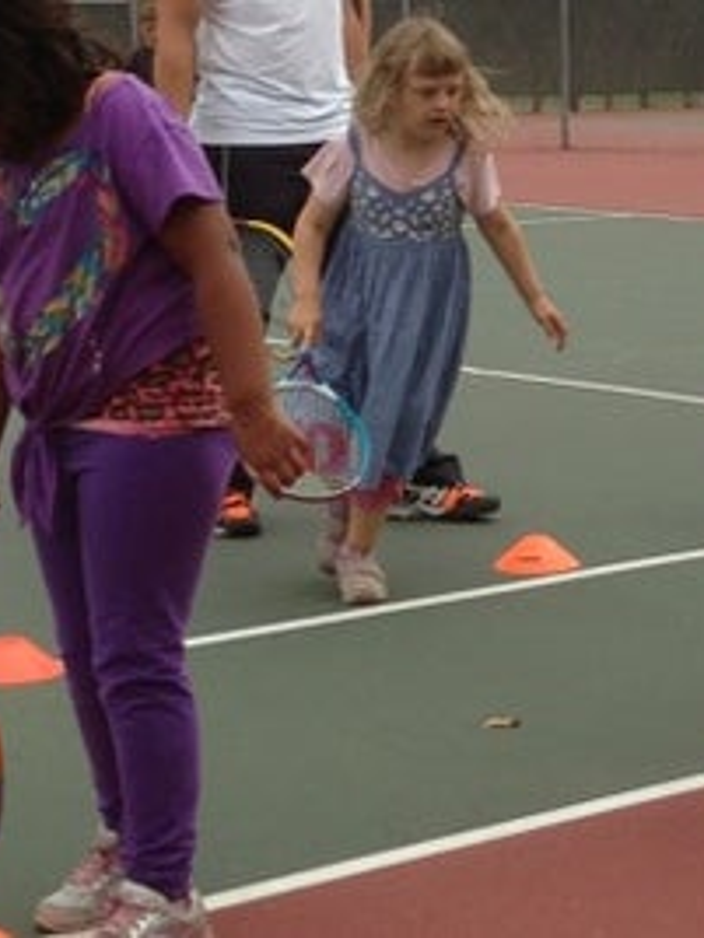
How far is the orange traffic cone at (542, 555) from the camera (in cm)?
713.3
